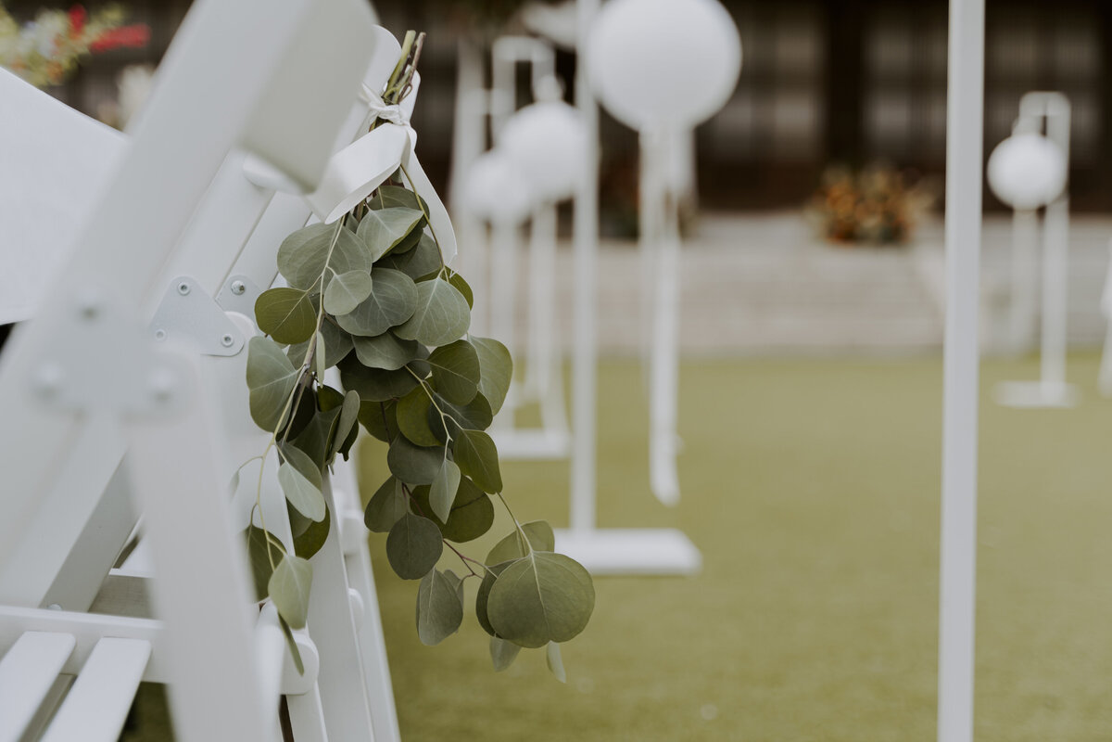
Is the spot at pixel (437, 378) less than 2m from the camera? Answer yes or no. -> yes
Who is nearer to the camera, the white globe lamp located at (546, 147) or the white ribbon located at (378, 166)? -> The white ribbon is closest.
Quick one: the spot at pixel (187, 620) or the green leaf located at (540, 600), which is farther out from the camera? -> Farther: the green leaf located at (540, 600)
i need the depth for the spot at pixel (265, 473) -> Estimated at 0.973m.
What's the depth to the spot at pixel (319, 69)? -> About 0.764m from the camera.
